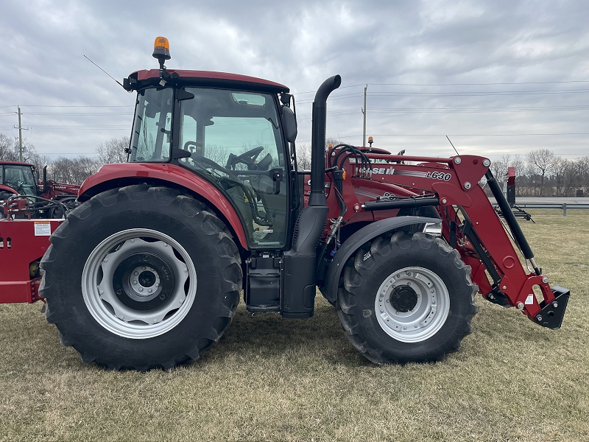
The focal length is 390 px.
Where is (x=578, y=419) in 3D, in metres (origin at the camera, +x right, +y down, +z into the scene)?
(1.78, 1.24, 2.45)

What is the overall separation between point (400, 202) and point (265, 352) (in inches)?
70.7

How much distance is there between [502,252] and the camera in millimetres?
3520

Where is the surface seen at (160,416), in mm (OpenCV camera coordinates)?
(-835, 1222, 2436)

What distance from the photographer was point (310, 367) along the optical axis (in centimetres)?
311

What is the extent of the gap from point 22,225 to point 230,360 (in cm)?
212

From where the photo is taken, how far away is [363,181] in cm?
371

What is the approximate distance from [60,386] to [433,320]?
2892 millimetres

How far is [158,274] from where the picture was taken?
3.11 metres

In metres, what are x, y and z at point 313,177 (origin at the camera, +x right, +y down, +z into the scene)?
(0.16, -0.37, 3.33)

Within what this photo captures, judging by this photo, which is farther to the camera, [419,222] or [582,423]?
[419,222]

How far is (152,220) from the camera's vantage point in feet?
9.66

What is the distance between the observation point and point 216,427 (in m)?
2.33

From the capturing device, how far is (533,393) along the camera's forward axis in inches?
107

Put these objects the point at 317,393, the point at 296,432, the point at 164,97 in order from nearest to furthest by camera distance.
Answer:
the point at 296,432 → the point at 317,393 → the point at 164,97

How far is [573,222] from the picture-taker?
13547 millimetres

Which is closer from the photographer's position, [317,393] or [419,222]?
[317,393]

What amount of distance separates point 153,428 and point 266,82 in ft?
8.69

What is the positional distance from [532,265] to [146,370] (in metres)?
3.48

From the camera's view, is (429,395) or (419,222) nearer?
(429,395)

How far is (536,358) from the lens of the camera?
129 inches

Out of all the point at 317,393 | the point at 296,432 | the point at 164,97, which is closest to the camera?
the point at 296,432

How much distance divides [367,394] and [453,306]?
3.49 feet
